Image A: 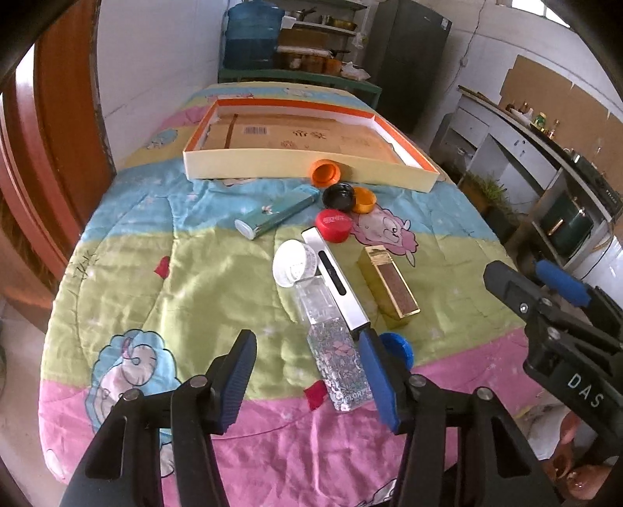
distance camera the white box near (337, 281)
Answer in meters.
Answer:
roughly 0.140m
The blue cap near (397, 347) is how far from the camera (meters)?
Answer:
roughly 0.137m
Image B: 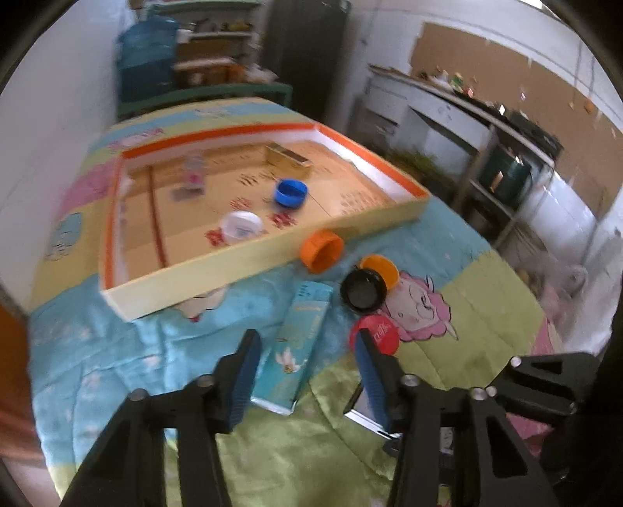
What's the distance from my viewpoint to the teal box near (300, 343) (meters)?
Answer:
roughly 0.124m
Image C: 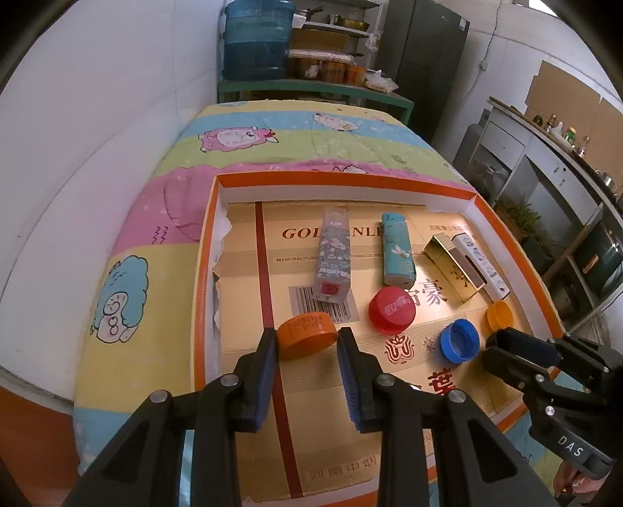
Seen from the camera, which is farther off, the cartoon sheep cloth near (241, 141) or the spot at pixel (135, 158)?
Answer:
the cartoon sheep cloth near (241, 141)
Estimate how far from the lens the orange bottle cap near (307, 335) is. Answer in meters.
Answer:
roughly 0.107m
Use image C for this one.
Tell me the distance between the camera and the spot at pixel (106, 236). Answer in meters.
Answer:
roughly 0.157m
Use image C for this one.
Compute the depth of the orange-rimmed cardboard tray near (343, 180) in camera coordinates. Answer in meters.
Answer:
roughly 0.204m
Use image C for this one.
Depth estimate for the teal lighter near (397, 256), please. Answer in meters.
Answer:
roughly 0.166m
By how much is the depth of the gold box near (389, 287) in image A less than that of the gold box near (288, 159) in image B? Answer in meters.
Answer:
0.089m
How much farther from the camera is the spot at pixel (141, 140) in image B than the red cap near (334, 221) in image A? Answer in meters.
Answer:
0.114m
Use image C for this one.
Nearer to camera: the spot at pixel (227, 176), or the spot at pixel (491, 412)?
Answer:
the spot at pixel (491, 412)
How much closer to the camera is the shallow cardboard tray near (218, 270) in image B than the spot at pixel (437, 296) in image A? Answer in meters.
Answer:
0.043m
